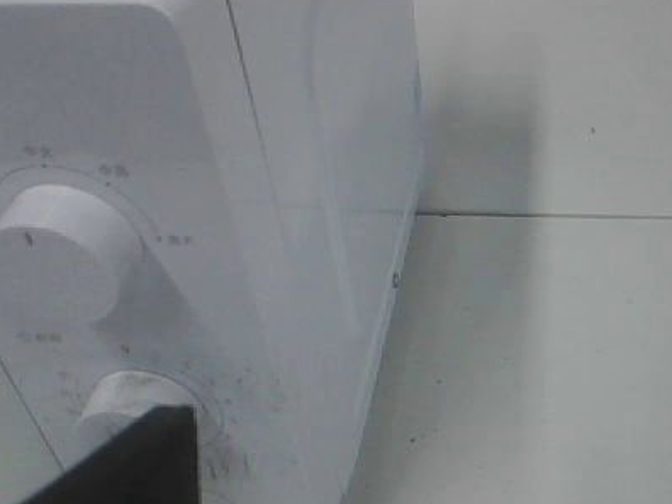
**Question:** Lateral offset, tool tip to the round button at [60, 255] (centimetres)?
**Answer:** left by 10.0

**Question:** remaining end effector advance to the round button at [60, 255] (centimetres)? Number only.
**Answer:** 11.1

